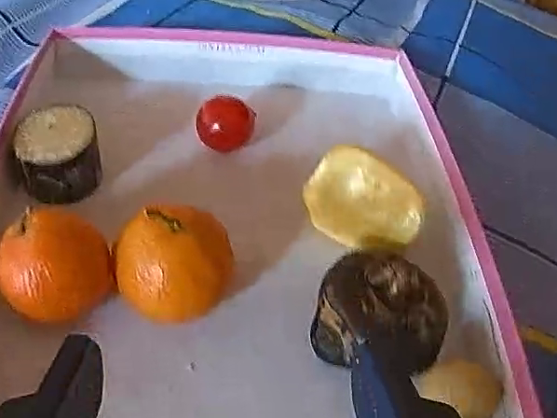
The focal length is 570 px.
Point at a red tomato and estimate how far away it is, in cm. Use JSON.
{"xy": [225, 124], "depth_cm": 25.1}
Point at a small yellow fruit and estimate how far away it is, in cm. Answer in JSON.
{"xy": [463, 389], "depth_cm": 16.2}
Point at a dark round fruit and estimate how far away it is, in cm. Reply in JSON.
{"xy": [384, 303], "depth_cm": 18.0}
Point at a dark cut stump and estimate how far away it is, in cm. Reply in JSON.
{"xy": [58, 154], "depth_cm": 21.9}
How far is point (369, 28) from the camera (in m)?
0.364
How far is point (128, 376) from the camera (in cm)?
18.3
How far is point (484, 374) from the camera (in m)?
0.166
